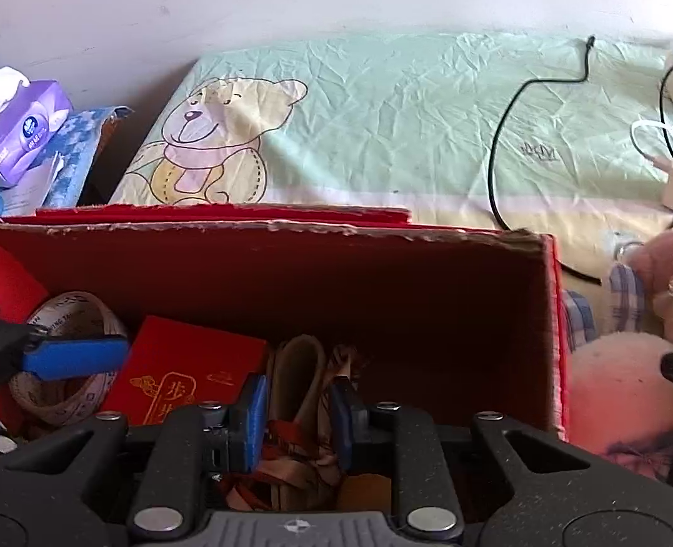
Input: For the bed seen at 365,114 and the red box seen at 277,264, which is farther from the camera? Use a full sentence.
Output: Of the two, the bed seen at 365,114 and the red box seen at 277,264, the farther is the bed.
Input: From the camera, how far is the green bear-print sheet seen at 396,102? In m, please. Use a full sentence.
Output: The distance between the lens and the green bear-print sheet seen at 396,102 is 0.428 metres.
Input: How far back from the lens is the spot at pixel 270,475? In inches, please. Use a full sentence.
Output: From where the picture was taken, the spot at pixel 270,475 is about 7.7 inches away.
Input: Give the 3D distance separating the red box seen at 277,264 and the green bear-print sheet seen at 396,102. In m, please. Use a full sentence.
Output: The red box seen at 277,264 and the green bear-print sheet seen at 396,102 are 0.295 metres apart.
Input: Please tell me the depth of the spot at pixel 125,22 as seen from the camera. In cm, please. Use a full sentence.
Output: The z-distance from the camera to the spot at pixel 125,22 is 52.1 centimetres.
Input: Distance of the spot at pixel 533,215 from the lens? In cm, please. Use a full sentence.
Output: The spot at pixel 533,215 appears at a camera distance of 32.7 centimetres.
